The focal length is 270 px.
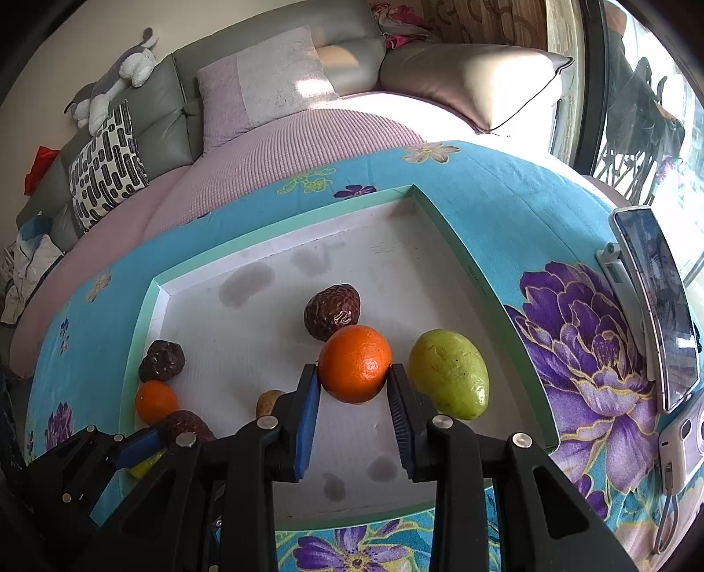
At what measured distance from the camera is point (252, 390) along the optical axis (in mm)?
175

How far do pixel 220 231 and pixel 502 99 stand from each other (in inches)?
20.65

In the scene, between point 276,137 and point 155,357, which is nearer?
point 155,357

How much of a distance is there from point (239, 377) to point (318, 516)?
11.3 cm

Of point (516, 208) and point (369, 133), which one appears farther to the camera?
point (369, 133)

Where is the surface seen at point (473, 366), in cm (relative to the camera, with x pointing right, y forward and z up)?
(6.0, 12.0, -3.1)

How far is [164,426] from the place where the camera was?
130 millimetres

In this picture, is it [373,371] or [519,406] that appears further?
[519,406]

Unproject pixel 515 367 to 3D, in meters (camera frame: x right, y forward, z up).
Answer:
(0.096, 0.133, -0.038)

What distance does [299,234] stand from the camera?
245 mm

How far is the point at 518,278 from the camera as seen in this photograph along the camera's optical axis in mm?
178

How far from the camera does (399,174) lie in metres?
0.295

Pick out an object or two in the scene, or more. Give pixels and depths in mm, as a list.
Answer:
- orange (354, 363): 107 mm
- green pear-like fruit (449, 374): 120 mm

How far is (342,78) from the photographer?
63.5 cm

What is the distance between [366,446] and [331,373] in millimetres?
65

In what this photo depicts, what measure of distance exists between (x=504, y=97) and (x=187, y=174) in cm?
73.4

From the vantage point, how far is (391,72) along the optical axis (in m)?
0.603

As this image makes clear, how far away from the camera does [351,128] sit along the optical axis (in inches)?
16.48
